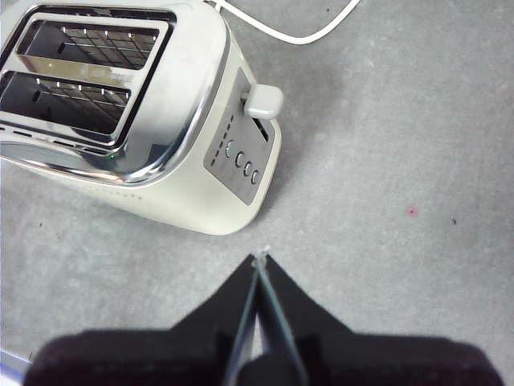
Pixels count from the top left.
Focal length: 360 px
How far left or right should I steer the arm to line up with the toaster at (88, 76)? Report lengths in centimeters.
13.5cm to the left
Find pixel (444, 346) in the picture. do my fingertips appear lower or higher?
higher
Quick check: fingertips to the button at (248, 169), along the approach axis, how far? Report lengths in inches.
8.2in
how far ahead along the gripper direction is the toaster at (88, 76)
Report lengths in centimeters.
18.9cm
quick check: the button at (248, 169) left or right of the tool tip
left
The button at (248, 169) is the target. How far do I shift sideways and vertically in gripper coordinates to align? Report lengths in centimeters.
1.4cm to the left, 2.8cm down
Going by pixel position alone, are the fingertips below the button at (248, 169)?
yes
